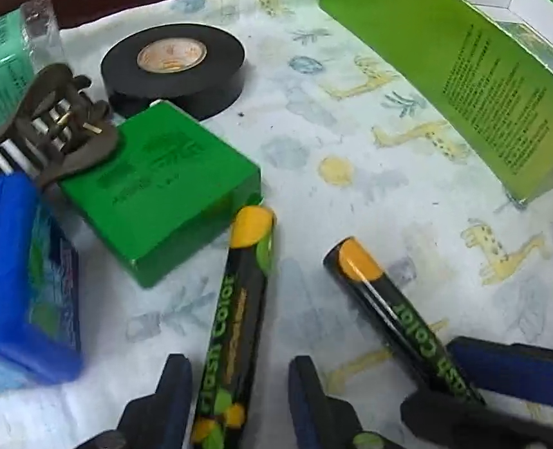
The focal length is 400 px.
camera depth of the point at (312, 328) ... 13 centimetres
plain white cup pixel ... can't see any plain white cup
est. distance the tape roll near (175, 67) to the point at (548, 357) ... 20 centimetres
spatial distance the open green box near (487, 60) to the point at (487, 159) ... 5 centimetres
distance camera to the giraffe-print cloth near (371, 60) ... 24 centimetres
